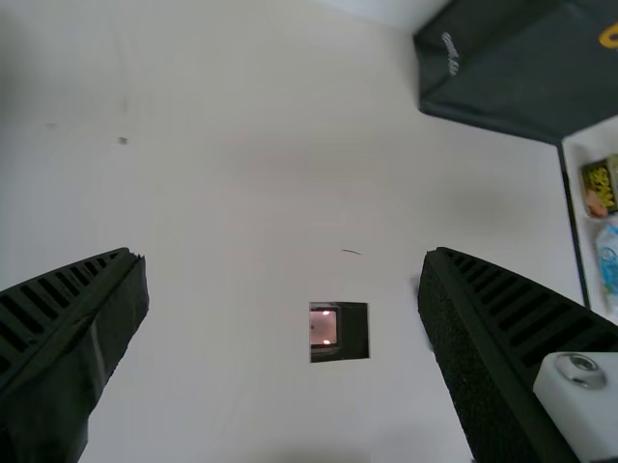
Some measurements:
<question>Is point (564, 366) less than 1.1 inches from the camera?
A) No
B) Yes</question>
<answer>A</answer>
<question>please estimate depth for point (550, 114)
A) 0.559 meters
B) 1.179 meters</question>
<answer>A</answer>
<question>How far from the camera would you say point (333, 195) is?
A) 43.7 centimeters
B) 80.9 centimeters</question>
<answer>A</answer>
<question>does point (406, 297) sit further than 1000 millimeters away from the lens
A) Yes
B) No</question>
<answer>B</answer>
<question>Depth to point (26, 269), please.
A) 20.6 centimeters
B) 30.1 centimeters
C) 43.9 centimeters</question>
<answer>B</answer>
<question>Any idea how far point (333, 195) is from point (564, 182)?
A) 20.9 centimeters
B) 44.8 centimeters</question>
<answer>B</answer>
